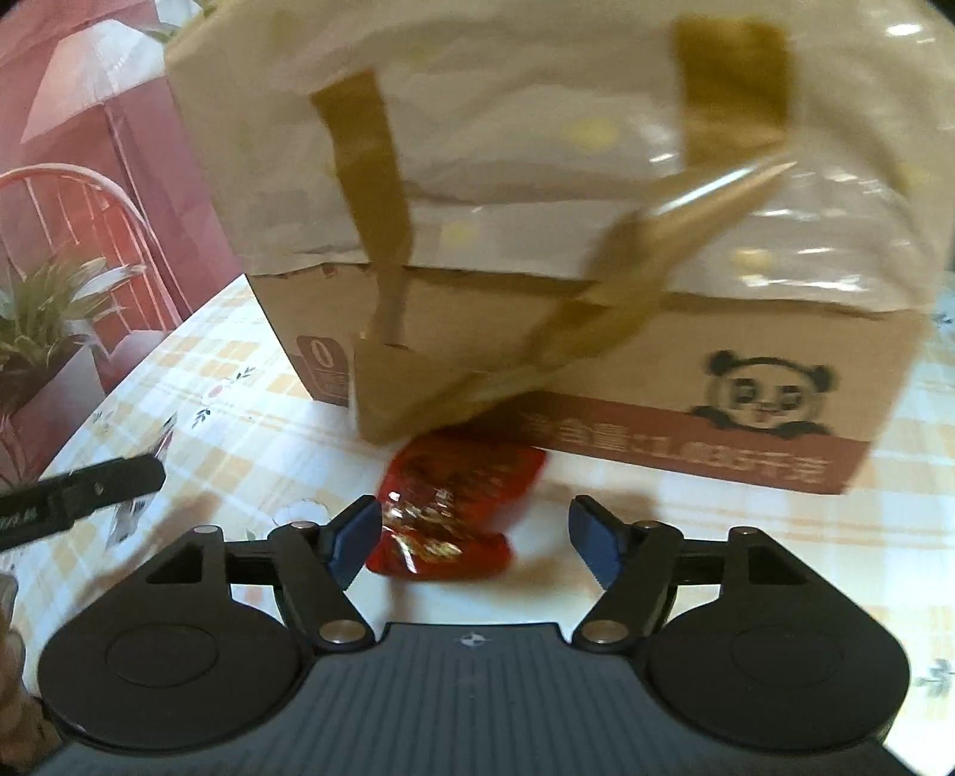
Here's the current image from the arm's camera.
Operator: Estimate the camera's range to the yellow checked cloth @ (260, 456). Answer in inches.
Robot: Maybe 9.5 inches.
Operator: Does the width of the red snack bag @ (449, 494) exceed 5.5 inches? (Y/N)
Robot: N
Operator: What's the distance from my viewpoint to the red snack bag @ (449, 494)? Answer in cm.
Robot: About 17.9 centimetres.
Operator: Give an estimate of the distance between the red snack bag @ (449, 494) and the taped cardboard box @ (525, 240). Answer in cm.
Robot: 10.5 centimetres
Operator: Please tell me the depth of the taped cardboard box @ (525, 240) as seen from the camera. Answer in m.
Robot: The depth is 0.123 metres.
